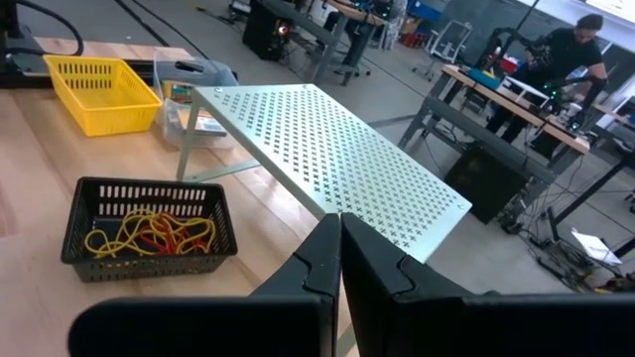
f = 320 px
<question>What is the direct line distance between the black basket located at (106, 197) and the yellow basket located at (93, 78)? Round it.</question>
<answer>~12 in</answer>
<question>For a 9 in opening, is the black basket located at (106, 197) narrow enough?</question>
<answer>Yes</answer>
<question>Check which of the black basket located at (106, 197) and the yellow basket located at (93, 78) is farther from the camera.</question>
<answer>The yellow basket</answer>
